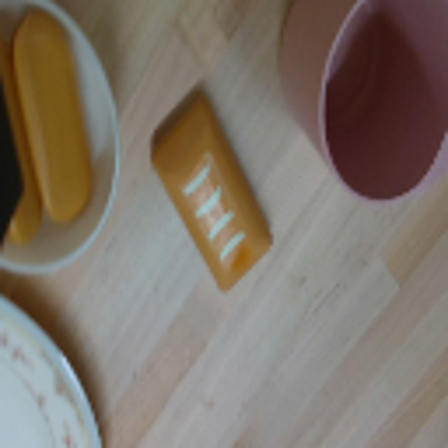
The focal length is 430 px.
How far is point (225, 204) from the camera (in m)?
0.293
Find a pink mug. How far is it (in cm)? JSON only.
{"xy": [376, 96], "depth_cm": 31.1}
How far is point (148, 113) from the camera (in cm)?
29.5
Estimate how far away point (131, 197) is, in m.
0.305
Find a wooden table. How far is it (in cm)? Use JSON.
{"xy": [351, 334], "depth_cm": 35.4}
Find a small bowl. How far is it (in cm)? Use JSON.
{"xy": [89, 148], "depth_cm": 29.1}
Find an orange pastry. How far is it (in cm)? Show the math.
Pixel: (211, 215)
Edges: (180, 205), (243, 175)
Apparent span = sqrt((243 - 180)^2 + (205 - 175)^2) = 70 px
True span ≈ 4.6 cm
Distance from the camera = focal length * true span / apparent span = 430 * 4.6 / 70 = 28.3 cm
